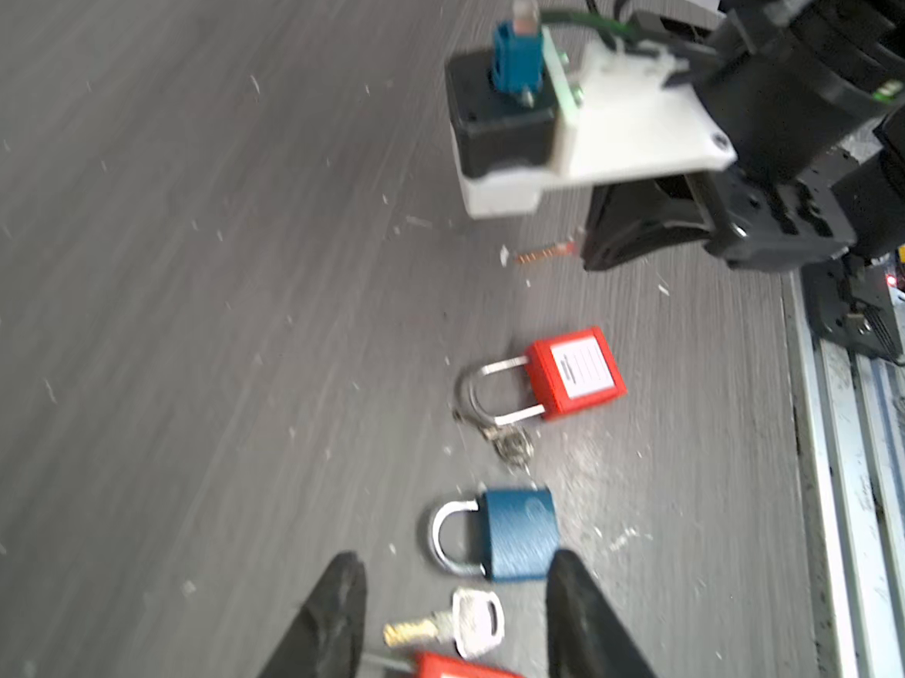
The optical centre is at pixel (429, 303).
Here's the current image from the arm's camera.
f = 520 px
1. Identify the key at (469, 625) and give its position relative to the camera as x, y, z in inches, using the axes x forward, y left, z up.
(9.1, -0.3, -5.5)
